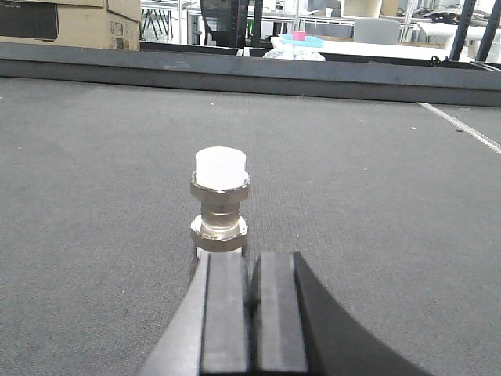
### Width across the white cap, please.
3.6 cm.

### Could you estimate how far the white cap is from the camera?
29.0 cm.

